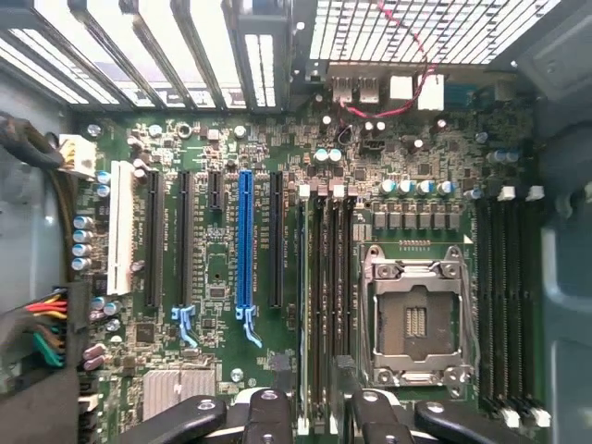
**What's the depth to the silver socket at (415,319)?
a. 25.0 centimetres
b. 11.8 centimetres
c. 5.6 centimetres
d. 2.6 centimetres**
a

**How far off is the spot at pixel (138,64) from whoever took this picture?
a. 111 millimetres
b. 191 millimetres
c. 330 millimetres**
b

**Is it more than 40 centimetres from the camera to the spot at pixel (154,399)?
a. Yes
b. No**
b

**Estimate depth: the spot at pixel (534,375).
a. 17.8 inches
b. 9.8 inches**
b

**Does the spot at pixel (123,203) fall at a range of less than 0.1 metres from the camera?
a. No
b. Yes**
a

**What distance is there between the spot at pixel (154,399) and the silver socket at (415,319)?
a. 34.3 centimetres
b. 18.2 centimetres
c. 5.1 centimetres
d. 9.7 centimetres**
b

